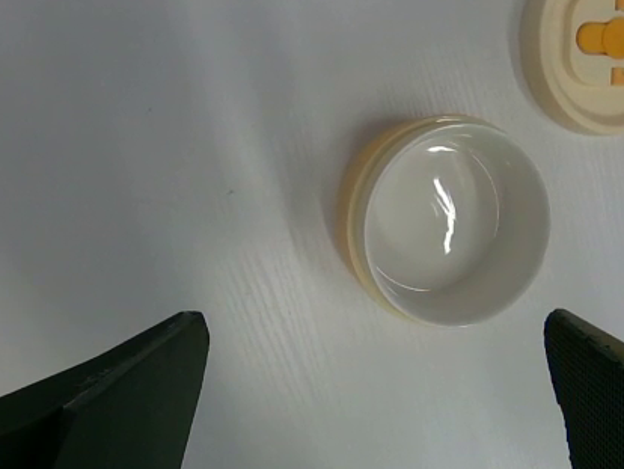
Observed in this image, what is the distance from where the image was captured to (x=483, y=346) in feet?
1.238

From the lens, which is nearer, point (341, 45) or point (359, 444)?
point (341, 45)

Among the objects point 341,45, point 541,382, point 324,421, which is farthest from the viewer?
point 541,382

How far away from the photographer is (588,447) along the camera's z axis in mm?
113

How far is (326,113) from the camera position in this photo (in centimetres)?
33.4

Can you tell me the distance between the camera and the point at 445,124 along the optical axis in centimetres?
29.9

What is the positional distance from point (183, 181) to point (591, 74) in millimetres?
249

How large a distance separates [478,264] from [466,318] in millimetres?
45

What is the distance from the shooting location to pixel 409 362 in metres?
0.368

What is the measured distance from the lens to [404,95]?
0.341 metres

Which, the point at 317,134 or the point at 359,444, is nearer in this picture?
the point at 317,134

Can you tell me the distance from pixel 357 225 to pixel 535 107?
150mm

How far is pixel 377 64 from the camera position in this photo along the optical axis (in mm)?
336

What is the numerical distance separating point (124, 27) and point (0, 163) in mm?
92

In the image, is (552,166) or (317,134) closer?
(317,134)

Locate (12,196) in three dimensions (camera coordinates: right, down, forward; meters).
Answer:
(-0.150, -0.019, 0.310)

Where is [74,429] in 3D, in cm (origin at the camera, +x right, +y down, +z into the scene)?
(-3.5, 2.9, 8.9)

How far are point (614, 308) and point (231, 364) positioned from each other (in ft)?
0.865

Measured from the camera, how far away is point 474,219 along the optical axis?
348 millimetres

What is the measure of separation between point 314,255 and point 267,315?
1.74 inches

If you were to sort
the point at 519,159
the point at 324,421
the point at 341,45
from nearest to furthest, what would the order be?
the point at 519,159 < the point at 341,45 < the point at 324,421

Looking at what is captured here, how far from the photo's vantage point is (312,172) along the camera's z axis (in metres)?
0.338

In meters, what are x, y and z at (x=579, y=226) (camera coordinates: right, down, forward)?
(0.178, -0.005, 0.378)
